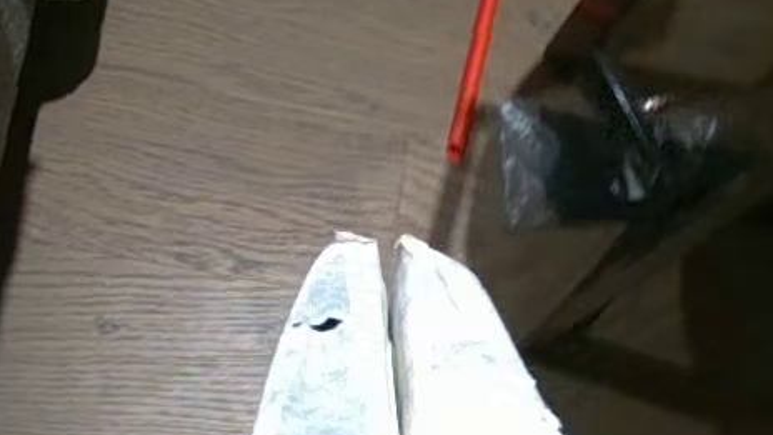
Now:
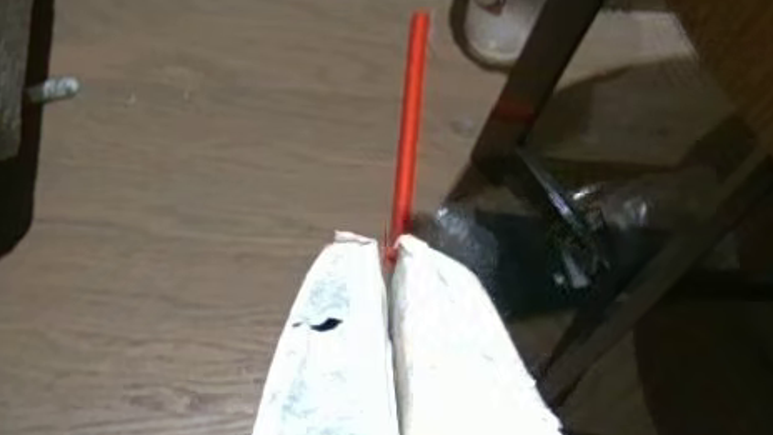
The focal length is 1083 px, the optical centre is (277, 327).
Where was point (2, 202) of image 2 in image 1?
[69, 42]
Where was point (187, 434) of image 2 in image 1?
[226, 296]
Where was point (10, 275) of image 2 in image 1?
[68, 116]
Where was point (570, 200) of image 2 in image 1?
[639, 109]
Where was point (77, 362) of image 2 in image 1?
[126, 213]
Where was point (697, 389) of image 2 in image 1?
[735, 316]
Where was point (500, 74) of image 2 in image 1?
out of view
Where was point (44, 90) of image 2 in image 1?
out of view
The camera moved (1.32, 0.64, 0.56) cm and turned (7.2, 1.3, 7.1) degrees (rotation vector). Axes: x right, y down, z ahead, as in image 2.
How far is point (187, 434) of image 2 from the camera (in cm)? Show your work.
Match in image 1: (226, 296)
Lens distortion: small
Without the rotation = (226, 296) rotated by (-7.2, -1.3, -7.1) degrees = (206, 440)
Shift in x = 206 − 187 = 19 px
Pixels from centre = 206 − 277 = -71 px
Depth = (focal length × move right − pixels from centre × move ahead) / shift = (1083 × 1.32 − (-71) × 0.56) / 19 = (1429.56 − (-39.76)) / 19 = 1469.32 / 19 = 77.3 cm
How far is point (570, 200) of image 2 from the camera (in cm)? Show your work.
Match in image 1: (639, 109)
Lens distortion: small
Without the rotation = (639, 109) rotated by (-7.2, -1.3, -7.1) degrees = (585, 208)
Shift in x = 585 − 570 = 15 px
Pixels from centre = 585 − 277 = 308 px
Depth = (focal length × move right − pixels from centre × move ahead) / shift = (1083 × 1.32 − 308 × 0.56) / 15 = (1429.56 − 172.48) / 15 = 1257.08 / 15 = 83.8 cm
